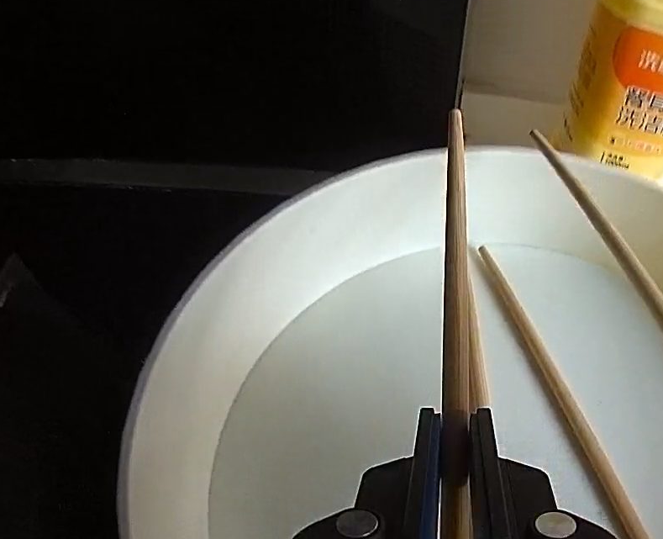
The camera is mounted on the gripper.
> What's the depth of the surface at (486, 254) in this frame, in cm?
Around 24.8 cm.
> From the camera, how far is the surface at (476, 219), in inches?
Roughly 9.7 in.
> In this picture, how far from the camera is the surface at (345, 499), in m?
I'd estimate 0.188 m.
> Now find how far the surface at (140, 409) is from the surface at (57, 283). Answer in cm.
I'd say 18.9 cm.
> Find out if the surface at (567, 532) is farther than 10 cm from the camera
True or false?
False.
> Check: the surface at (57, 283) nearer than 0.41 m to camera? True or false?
True.
